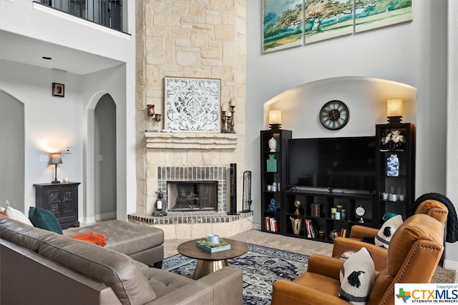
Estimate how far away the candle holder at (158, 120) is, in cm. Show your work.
Edges: (160, 113), (158, 130)
True size ≈ 28.8 cm
Size in pixels = sqrt((160 - 158)^2 + (130 - 113)^2) = 17 px
Focal length ≈ 310 px
Distance from the camera = focal length * true size / size in pixels = 310 * 28.8 / 17 = 525.2 cm
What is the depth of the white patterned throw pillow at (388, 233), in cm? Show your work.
Edges: (398, 214), (379, 246)
True size ≈ 32.6 cm
Size in pixels = sqrt((398 - 379)^2 + (246 - 214)^2) = 37 px
Distance from the camera = focal length * true size / size in pixels = 310 * 32.6 / 37 = 273.1 cm
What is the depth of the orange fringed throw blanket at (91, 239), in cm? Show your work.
Edges: (73, 236), (105, 245)
True size ≈ 32.8 cm
Size in pixels = sqrt((105 - 73)^2 + (245 - 236)^2) = 33 px
Distance from the camera = focal length * true size / size in pixels = 310 * 32.8 / 33 = 308.1 cm
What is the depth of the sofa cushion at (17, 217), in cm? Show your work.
Edges: (5, 211), (31, 223)
True size ≈ 26.4 cm
Size in pixels = sqrt((31 - 5)^2 + (223 - 211)^2) = 29 px
Distance from the camera = focal length * true size / size in pixels = 310 * 26.4 / 29 = 282.2 cm
